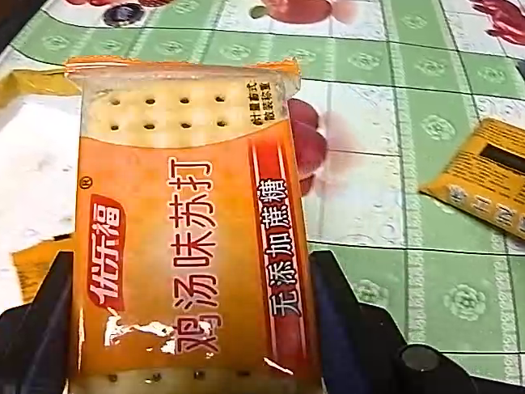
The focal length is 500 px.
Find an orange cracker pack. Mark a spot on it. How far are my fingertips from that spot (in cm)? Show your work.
Where the fingertips would meet: at (192, 262), depth ≈ 13.1 cm
Orange cracker pack: at (197, 388), depth ≈ 9.1 cm
Forward = object depth - fingertip depth = 9.1 - 13.1 = -4.0 cm
Right of the fingertips ≈ 0.1 cm
Down from the fingertips ≈ 1.7 cm
Total distance = sqrt(forward^2 + right^2 + down^2) = sqrt((-4.0)^2 + 0.1^2 + 1.7^2) = 4.3 cm
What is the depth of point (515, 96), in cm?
31.4
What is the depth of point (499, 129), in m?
0.264
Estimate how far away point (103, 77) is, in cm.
13.6
